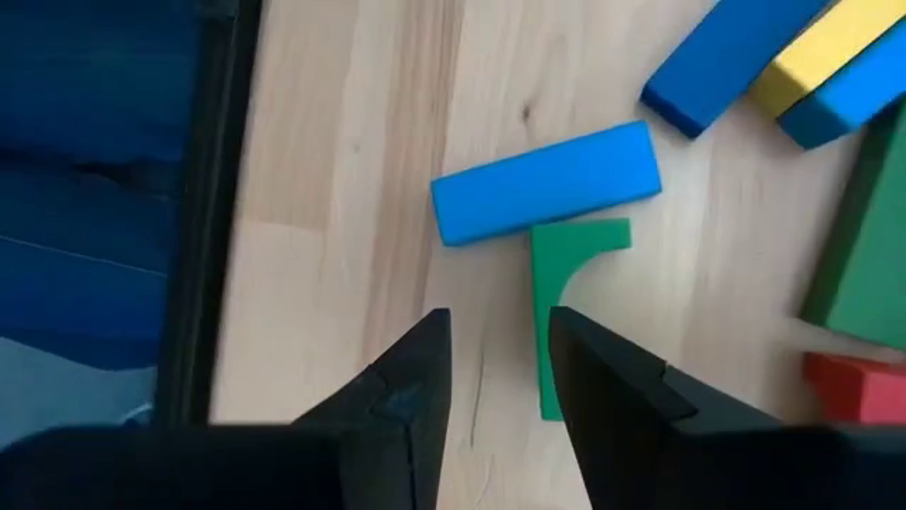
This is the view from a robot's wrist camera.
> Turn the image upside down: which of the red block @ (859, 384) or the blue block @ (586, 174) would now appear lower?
The blue block
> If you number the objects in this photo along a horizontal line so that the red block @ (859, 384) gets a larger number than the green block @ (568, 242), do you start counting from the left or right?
Left
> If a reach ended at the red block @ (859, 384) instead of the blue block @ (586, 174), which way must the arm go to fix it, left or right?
Left
